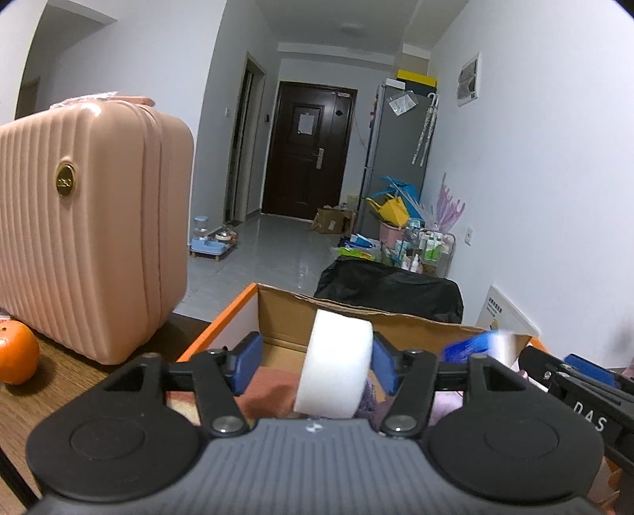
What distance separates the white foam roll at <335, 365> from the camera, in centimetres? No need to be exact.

12

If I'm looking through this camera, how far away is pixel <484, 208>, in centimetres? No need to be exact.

134

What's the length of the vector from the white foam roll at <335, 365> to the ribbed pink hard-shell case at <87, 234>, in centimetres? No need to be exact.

19

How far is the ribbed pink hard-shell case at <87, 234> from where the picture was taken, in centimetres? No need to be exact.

16

